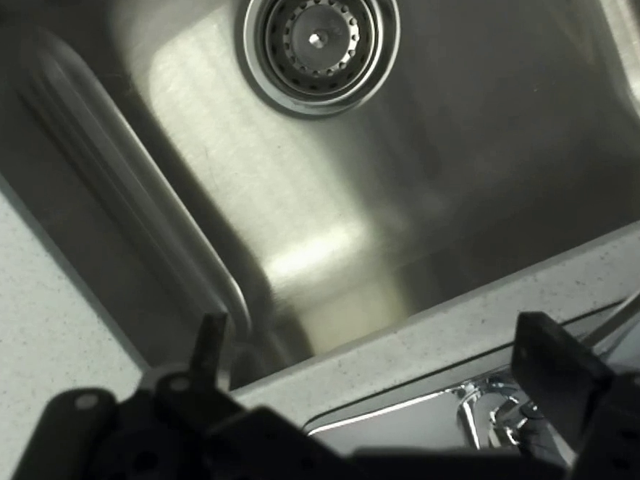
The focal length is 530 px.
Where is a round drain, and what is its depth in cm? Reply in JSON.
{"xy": [320, 42], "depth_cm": 41.2}
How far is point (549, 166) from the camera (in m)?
0.401
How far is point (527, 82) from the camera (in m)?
0.386
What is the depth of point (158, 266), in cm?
44.2
